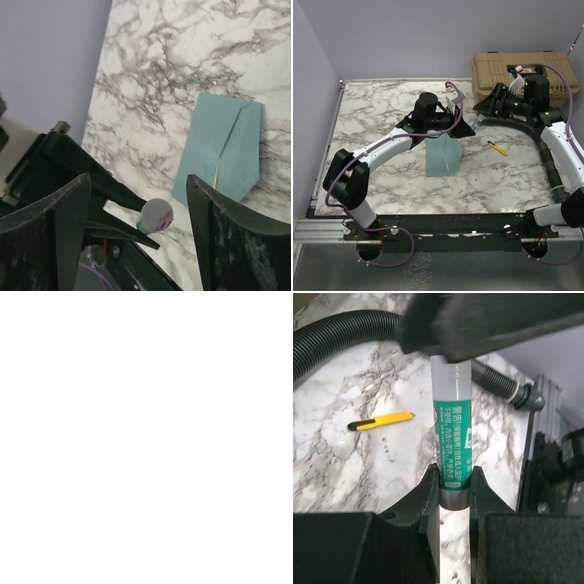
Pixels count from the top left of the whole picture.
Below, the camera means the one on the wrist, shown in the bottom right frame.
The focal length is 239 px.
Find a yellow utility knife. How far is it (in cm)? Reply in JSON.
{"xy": [381, 421], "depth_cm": 37.0}
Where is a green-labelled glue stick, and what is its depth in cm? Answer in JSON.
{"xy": [453, 438], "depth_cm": 11.8}
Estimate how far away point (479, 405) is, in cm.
51.5
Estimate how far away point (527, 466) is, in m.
0.516
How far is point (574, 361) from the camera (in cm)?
63.1
